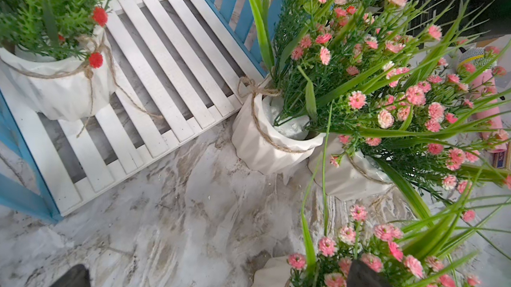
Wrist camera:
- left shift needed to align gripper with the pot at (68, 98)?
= Yes
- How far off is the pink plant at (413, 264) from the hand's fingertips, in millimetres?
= 115
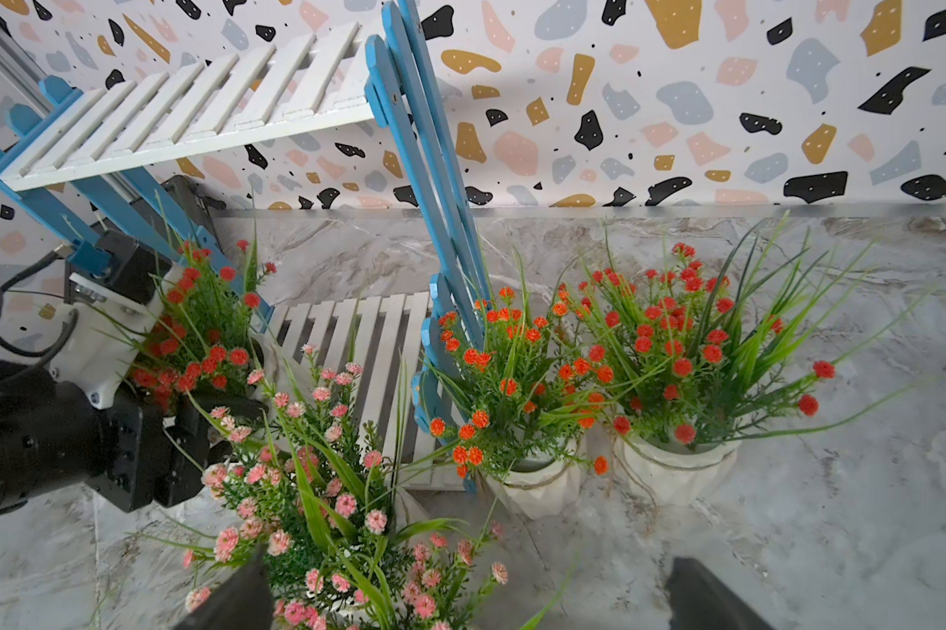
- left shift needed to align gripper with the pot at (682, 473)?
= No
